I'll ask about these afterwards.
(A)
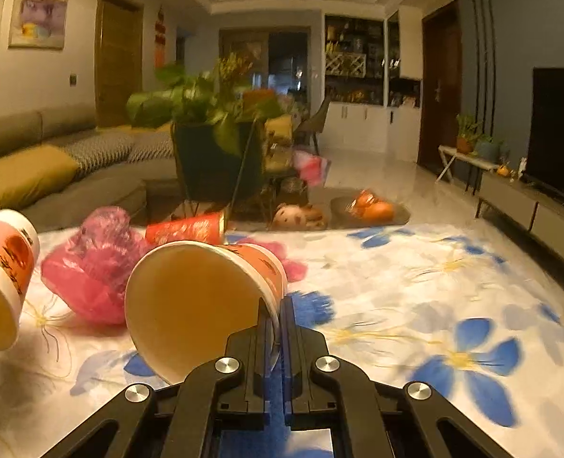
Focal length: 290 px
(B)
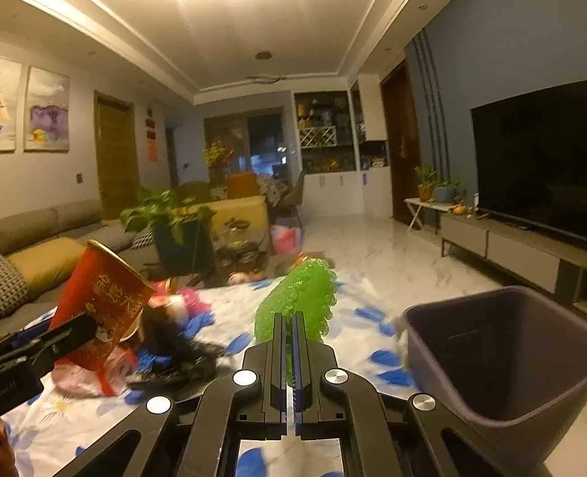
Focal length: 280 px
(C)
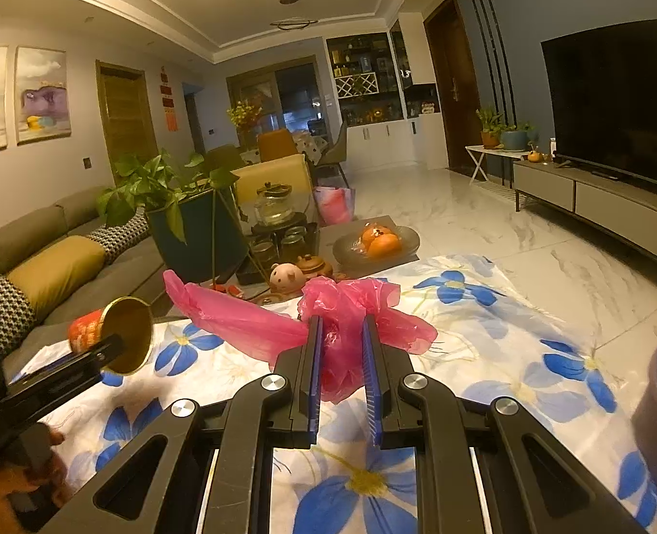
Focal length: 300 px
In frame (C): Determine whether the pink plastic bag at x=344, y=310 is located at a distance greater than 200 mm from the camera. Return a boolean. false
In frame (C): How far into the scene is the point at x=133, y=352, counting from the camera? about 206 mm
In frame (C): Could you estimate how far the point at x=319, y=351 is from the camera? about 95 mm
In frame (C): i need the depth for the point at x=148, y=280 about 1152 mm
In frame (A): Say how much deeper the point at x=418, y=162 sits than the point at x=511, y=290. about 3654 mm
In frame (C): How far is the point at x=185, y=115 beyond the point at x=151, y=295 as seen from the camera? about 2423 mm
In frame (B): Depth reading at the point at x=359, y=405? about 63 mm
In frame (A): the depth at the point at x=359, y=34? about 3895 mm
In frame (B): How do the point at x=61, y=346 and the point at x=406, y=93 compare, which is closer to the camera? the point at x=61, y=346
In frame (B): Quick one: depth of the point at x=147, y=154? about 3662 mm
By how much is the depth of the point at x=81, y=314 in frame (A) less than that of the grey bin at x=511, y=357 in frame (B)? 112 mm
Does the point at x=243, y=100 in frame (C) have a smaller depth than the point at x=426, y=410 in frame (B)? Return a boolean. false
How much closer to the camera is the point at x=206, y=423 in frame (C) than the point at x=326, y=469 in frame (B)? 97 mm
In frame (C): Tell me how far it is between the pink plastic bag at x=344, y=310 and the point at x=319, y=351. about 30 mm
